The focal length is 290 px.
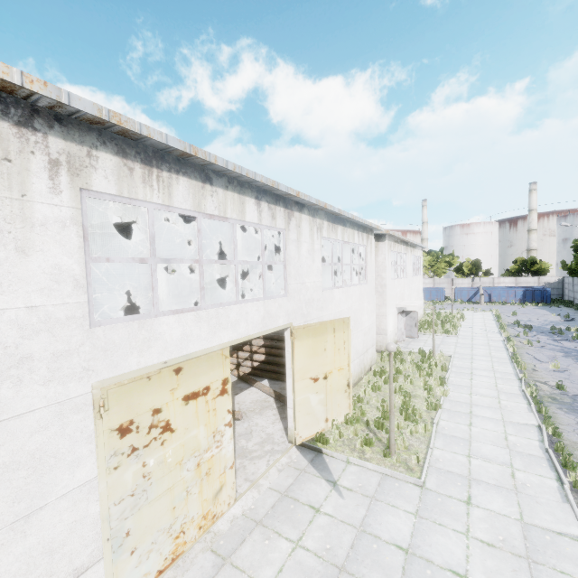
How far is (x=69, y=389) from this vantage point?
4152mm

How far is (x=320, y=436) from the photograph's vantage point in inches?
374

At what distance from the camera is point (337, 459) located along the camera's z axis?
28.6 ft

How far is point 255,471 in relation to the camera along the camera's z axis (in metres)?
8.12

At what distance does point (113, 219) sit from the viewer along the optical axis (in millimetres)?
14453

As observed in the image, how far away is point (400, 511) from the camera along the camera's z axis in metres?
6.76

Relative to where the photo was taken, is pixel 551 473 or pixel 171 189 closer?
pixel 171 189

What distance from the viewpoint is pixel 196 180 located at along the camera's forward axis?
19.8ft

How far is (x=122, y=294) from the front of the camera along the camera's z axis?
20.6 metres

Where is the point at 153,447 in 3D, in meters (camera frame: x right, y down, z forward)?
(-2.45, 2.85, 5.20)

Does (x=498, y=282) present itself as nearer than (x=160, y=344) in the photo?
No

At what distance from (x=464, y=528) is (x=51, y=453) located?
7991 mm

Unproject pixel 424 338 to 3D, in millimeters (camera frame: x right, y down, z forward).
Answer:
(11052, 4002, 23500)

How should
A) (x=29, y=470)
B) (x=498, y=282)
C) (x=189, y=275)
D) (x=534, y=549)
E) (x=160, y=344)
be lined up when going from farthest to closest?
(x=498, y=282), (x=189, y=275), (x=534, y=549), (x=160, y=344), (x=29, y=470)

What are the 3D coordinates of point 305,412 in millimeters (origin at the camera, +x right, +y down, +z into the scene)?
(548, 4046, 9484)

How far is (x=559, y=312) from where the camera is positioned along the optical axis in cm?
3359

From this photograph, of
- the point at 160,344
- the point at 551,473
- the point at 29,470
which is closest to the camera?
the point at 29,470

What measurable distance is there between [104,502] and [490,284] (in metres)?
59.1

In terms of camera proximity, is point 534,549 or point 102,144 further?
point 534,549

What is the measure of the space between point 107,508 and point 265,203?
23.4 feet

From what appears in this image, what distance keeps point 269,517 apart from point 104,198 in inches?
295

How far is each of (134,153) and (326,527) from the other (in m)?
8.47

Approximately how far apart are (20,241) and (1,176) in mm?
794
